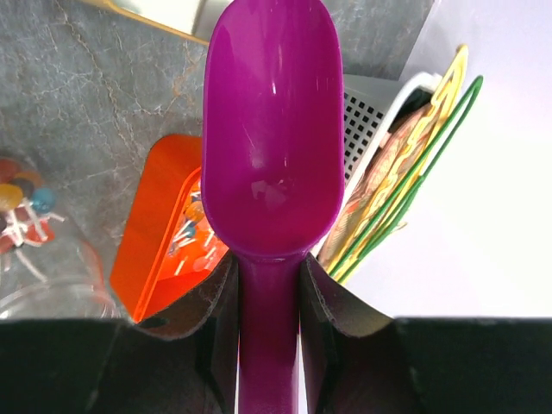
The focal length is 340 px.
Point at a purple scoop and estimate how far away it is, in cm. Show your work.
Location: (272, 176)
Opposite edges: (204, 207), (338, 207)
Apparent size = 338 − 204 = 134 px
Real size ≈ 5.1 cm
Depth = focal length × real size ÷ apparent size = 340 × 5.1 ÷ 134 = 12.9 cm
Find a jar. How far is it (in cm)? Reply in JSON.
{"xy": [47, 286], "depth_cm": 14.6}
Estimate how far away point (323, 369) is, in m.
0.065
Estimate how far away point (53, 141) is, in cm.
22.4
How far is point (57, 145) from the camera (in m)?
0.227
